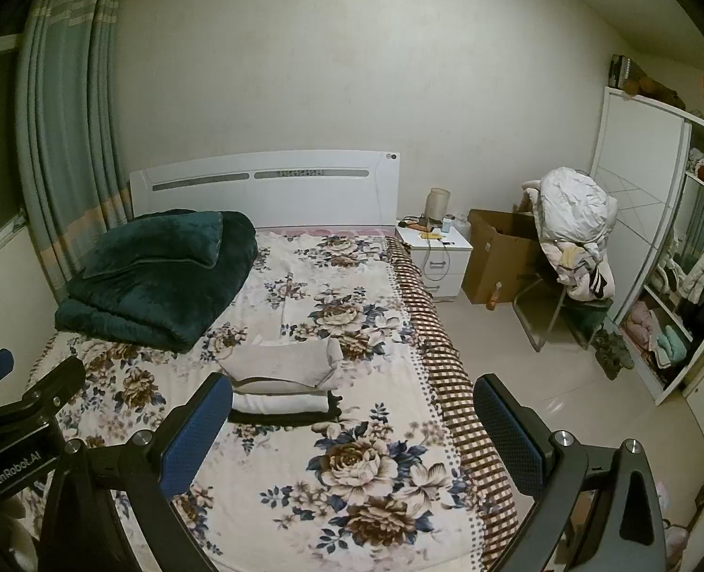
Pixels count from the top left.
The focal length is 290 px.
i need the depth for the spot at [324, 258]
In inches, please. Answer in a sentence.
The camera sees the spot at [324, 258] at a depth of 53.7 in.
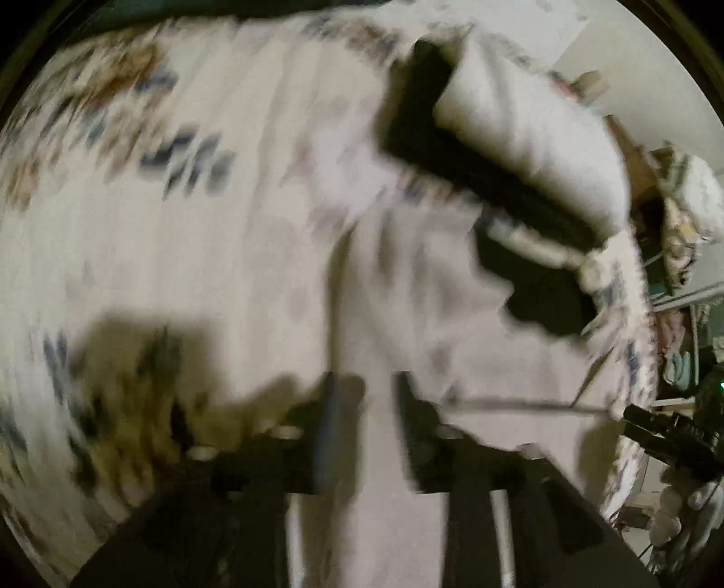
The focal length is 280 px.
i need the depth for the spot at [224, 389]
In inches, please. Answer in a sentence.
The camera sees the spot at [224, 389] at a depth of 5.3 in.
